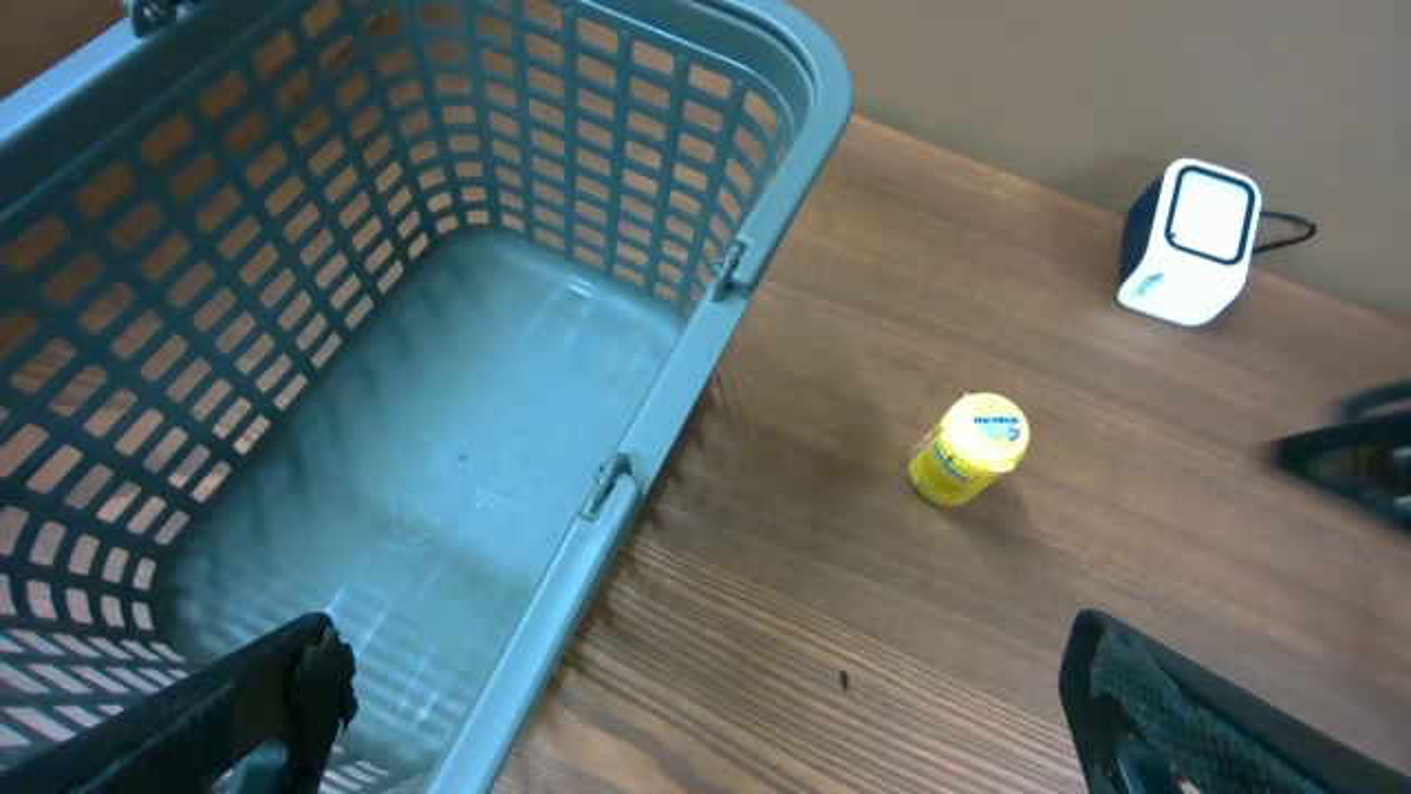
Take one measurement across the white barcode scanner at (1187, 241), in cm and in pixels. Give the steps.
True size: about 14.1 cm
Endpoints: (1167, 318), (1209, 163)
Apparent size = sqrt((1209 - 1167)^2 + (318 - 163)^2) = 161 px
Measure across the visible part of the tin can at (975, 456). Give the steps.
True size: about 5.2 cm
Endpoints: (941, 422), (997, 478)
Apparent size = sqrt((997 - 941)^2 + (478 - 422)^2) = 79 px
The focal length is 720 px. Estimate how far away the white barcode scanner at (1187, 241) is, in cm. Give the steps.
Distance = focal length * true size / apparent size = 720 * 14.1 / 161 = 63.1 cm
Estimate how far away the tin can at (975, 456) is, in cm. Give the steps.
Distance = focal length * true size / apparent size = 720 * 5.2 / 79 = 47.4 cm
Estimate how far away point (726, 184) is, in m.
0.44
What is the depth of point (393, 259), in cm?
51.6
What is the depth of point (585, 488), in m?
0.49
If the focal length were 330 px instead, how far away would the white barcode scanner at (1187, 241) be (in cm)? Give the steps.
Distance = focal length * true size / apparent size = 330 * 14.1 / 161 = 28.9 cm
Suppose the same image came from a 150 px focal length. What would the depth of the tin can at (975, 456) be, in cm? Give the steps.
Distance = focal length * true size / apparent size = 150 * 5.2 / 79 = 9.9 cm
